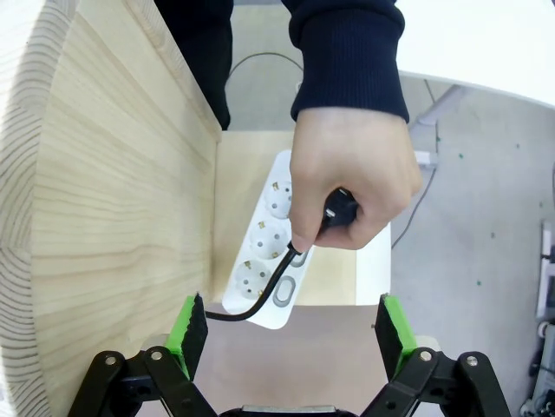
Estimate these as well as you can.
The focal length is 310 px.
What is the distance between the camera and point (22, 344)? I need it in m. 0.069 m
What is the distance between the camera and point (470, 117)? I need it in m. 1.310 m
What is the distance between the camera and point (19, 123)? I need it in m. 0.070 m
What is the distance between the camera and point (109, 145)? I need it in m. 0.130 m
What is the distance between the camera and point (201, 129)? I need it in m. 0.287 m
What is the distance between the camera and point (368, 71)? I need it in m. 0.156 m
